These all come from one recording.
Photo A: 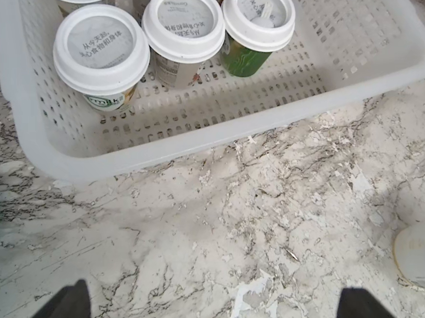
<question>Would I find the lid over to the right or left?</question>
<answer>left</answer>
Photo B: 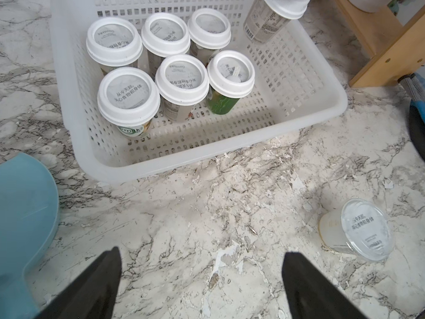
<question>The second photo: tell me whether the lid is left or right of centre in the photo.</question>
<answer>left</answer>
